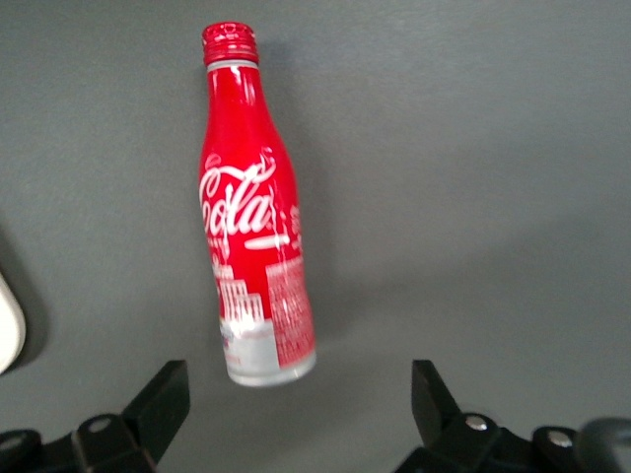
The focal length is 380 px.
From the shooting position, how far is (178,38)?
215mm

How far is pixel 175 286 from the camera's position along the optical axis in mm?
235

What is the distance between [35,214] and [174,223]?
8.1 cm

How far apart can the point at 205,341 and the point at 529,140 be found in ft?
0.79

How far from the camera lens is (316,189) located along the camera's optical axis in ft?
0.76

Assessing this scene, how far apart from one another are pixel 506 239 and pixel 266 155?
0.16 metres

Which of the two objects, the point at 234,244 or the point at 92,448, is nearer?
the point at 92,448

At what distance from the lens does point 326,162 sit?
0.23 metres

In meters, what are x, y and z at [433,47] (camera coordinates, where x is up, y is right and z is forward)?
(0.113, 0.067, 0.224)

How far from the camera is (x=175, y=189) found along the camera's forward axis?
22.6 cm

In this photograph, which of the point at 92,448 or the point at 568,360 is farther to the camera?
the point at 568,360

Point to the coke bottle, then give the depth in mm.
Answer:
(252, 213), 183 mm

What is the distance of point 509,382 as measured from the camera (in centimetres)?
25.8

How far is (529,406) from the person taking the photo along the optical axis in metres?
0.26

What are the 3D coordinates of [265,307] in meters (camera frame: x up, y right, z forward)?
(-0.036, -0.027, 0.191)

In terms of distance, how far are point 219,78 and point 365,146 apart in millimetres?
92

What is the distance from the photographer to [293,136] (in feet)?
0.74

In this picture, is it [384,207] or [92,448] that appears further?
[384,207]
